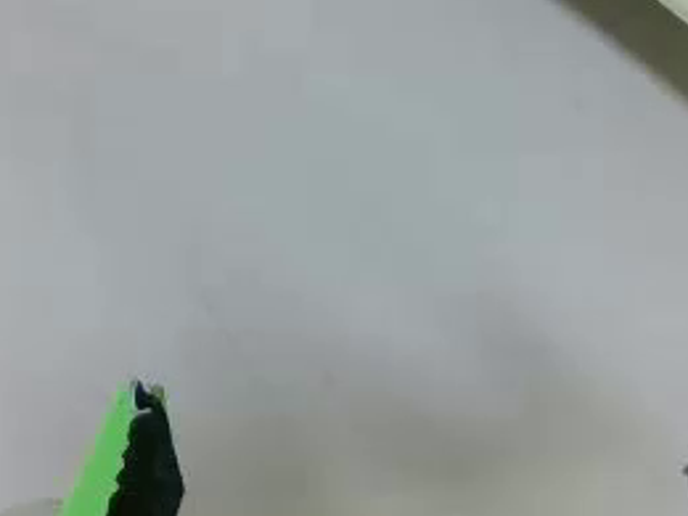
Operator: At what distance from the camera does the point at x=387, y=440 appear?
Robot: about 252 mm
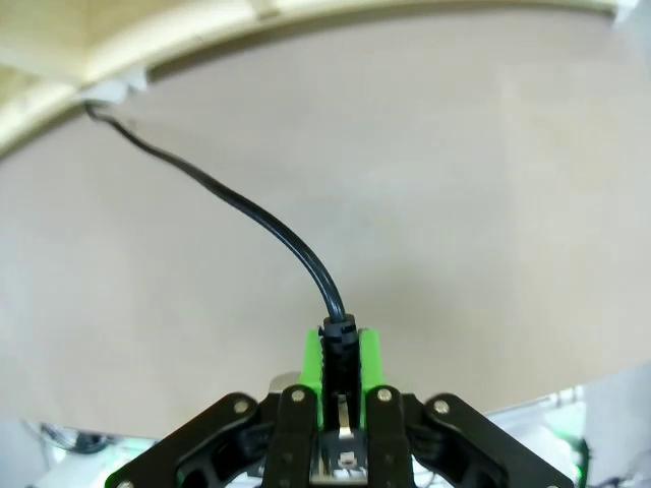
Operator: At what distance from the camera does the point at x=344, y=294 appear?
Robot: about 334 mm
